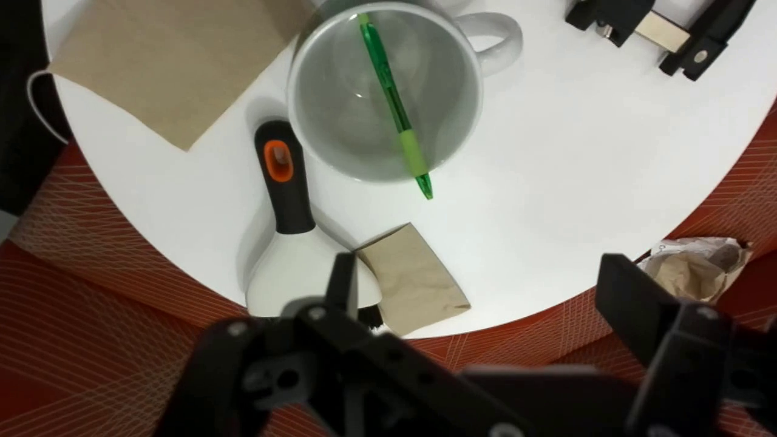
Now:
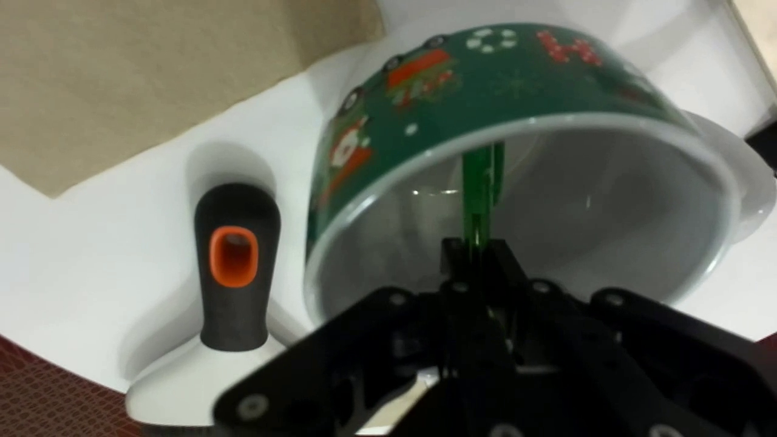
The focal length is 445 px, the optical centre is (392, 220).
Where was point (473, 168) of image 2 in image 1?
[373, 65]
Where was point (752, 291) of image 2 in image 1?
[669, 134]
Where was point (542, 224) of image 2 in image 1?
[434, 94]
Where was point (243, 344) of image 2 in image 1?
[300, 227]
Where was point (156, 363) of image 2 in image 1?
[257, 262]
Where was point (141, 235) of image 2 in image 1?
[232, 169]
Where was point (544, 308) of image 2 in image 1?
on the gripper
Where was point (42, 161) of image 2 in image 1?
[178, 130]
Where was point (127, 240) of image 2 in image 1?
[226, 175]
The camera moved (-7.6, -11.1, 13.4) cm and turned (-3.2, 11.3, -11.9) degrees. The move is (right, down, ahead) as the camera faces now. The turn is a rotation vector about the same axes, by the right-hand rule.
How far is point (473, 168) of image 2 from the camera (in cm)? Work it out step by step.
Match in image 1: (373, 65)
Lens distortion: small
Without the rotation = (373, 65) rotated by (3.2, -11.3, 11.9) degrees = (319, 23)
Disparity in x = 319 - 473 = -154 px
Pixels from centre = 319 - 392 = -73 px
Depth = (focal length * move right - pixels from centre * move ahead) / disparity = (445 * (-7.6) - (-73) * 13.4) / (-154) = (-3382 - (-978.2)) / (-154) = -2403.8 / (-154) = 15.6 cm
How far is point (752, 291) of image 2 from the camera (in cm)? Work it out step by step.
Match in image 1: (669, 134)
Lens distortion: small
Without the rotation = (669, 134) rotated by (3.2, -11.3, 11.9) degrees = (574, 163)
Disparity in x = 574 - 752 = -178 px
Pixels from centre = 574 - 392 = 182 px
Depth = (focal length * move right - pixels from centre * move ahead) / disparity = (445 * (-7.6) - 182 * 13.4) / (-178) = (-3382 - 2438.8) / (-178) = -5820.8 / (-178) = 32.7 cm
